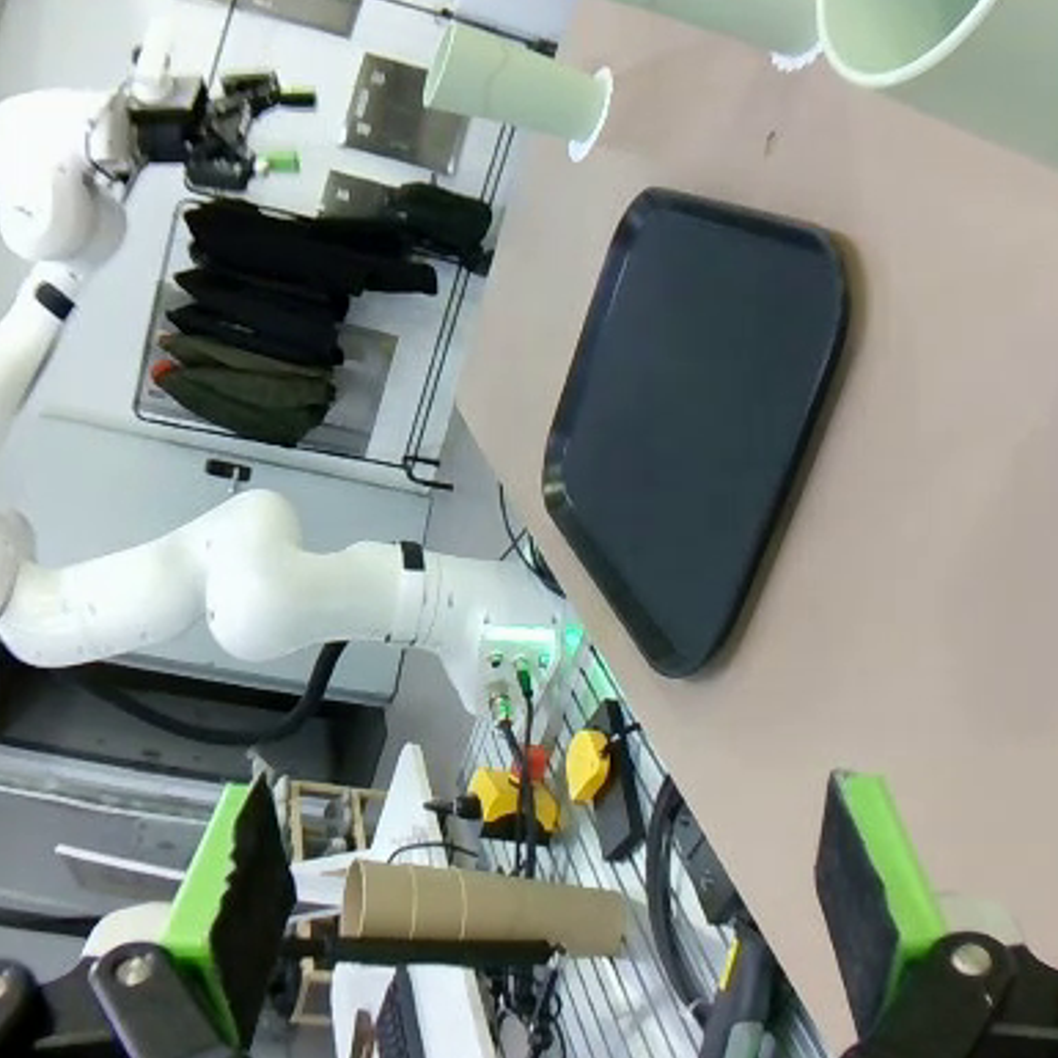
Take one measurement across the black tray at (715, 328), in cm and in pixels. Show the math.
Real span ≈ 26.5 cm
Opposite edges: (623, 620), (755, 212)
Span in pixels = √((755 − 623)² + (620 − 212)²) = 429 px
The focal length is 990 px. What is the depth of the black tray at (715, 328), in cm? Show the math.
Depth = focal length × real span / span in pixels = 990 × 26.5 / 429 = 61.2 cm
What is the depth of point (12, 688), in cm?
505.5
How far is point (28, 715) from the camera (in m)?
5.097
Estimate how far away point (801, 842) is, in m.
0.434
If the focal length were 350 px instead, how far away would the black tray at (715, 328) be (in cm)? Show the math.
Depth = focal length × real span / span in pixels = 350 × 26.5 / 429 = 21.6 cm
